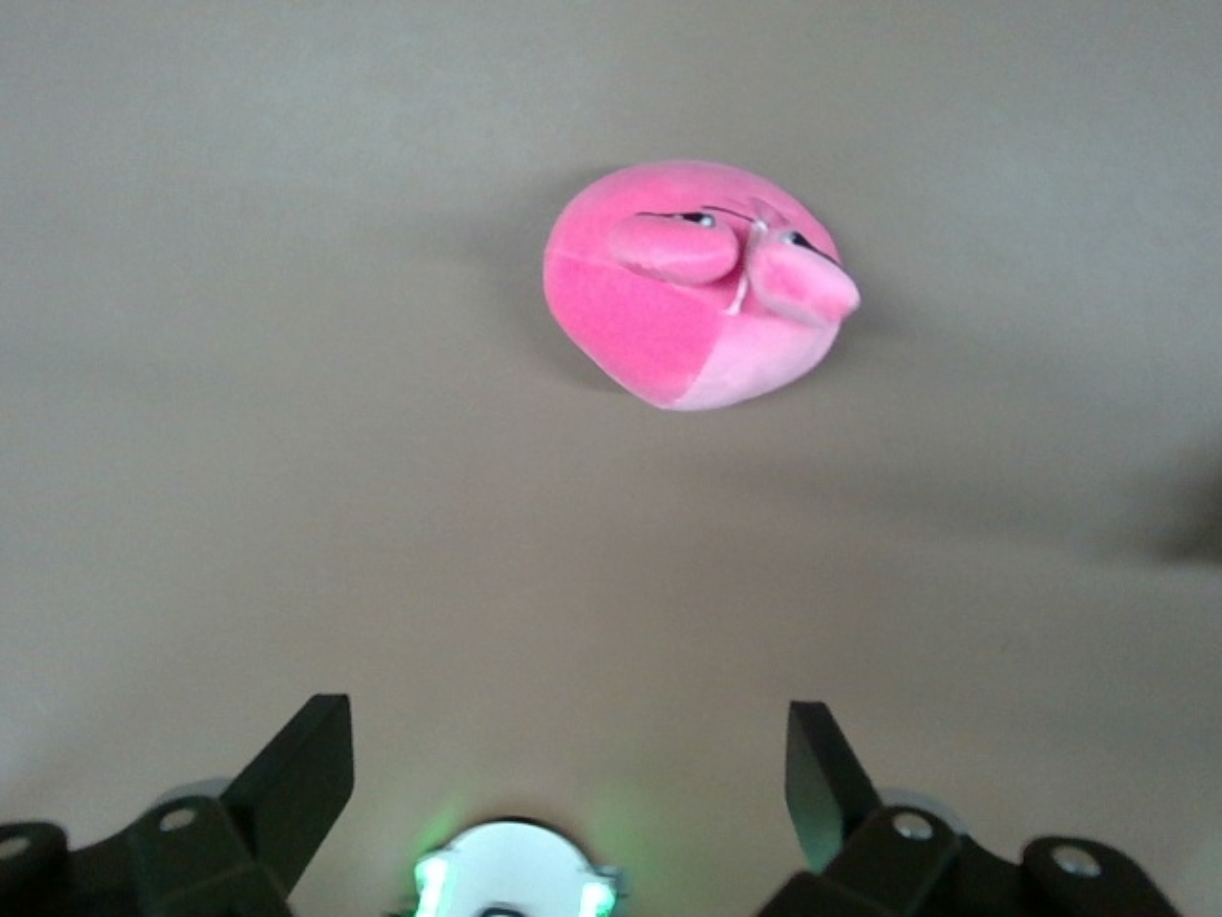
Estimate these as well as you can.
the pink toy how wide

Roughly 160 mm.

